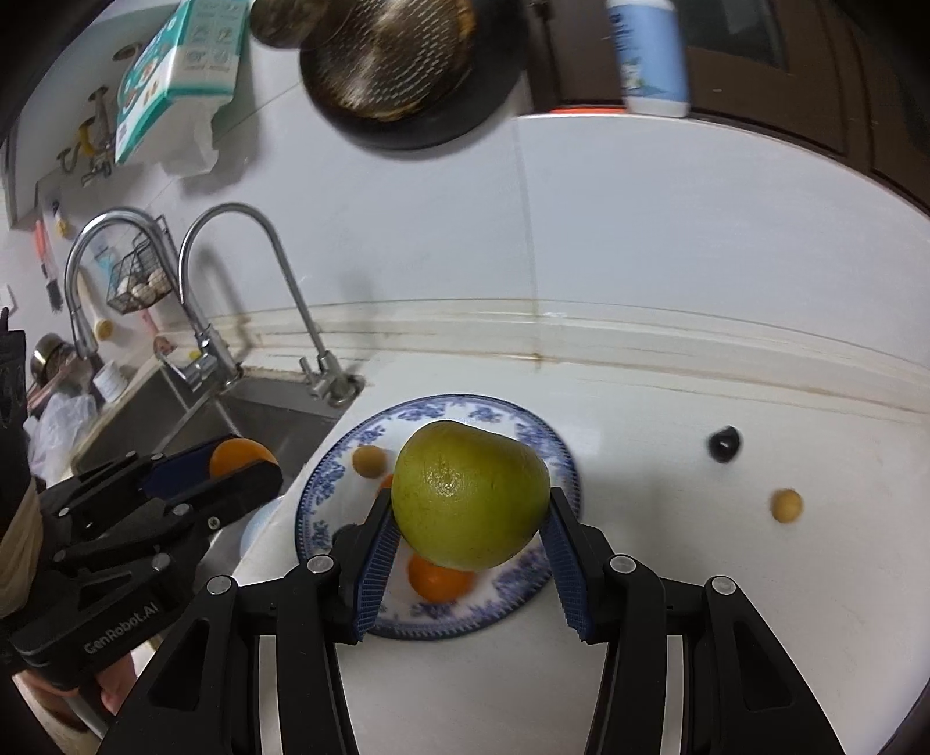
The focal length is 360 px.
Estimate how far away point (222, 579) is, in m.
0.063
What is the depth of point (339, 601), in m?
0.069
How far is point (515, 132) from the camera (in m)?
0.240
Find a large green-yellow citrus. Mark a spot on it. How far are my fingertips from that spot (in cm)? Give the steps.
Where the fingertips would meet: at (473, 499), depth ≈ 12.9 cm
Large green-yellow citrus: at (469, 503), depth ≈ 8.9 cm
Ahead = object depth - fingertip depth = 8.9 - 12.9 = -4.0 cm
Right of the fingertips ≈ -0.1 cm
Down from the fingertips ≈ -1.0 cm
Straight-line distance = √(ahead² + right² + down²) = √((-4.0)² + (-0.1)² + (-1.0)²) = 4.1 cm
